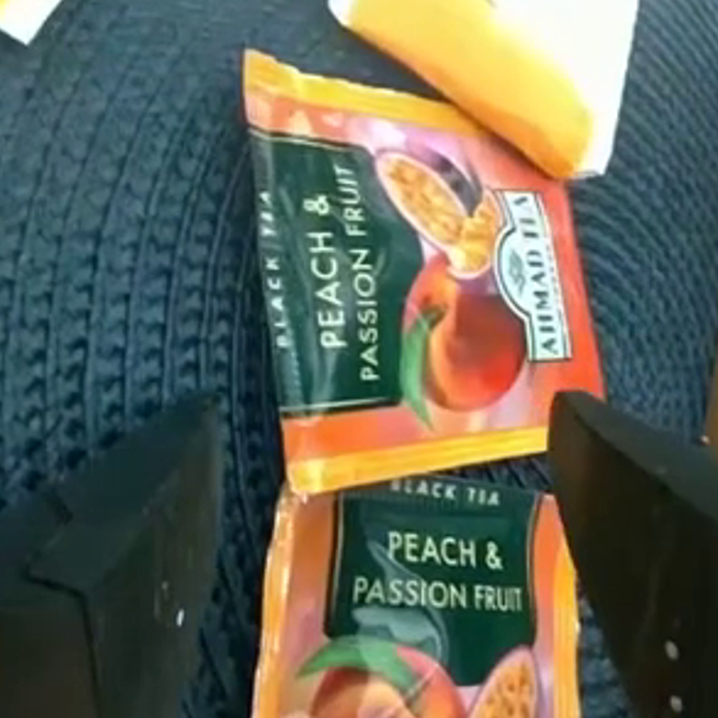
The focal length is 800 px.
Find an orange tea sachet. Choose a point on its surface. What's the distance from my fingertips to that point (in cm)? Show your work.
Where the fingertips would meet: at (373, 435), depth ≈ 10.9 cm
Orange tea sachet: at (422, 268), depth ≈ 13.0 cm
Forward = object depth - fingertip depth = 13.0 - 10.9 = 2.1 cm
Right of the fingertips ≈ 1.0 cm
Down from the fingertips ≈ -2.4 cm
Straight-line distance = √(forward² + right² + down²) = √(2.1² + 1.0² + (-2.4)²) = 3.3 cm
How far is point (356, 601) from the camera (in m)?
0.11
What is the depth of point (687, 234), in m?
0.19
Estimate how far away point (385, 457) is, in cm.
11.8
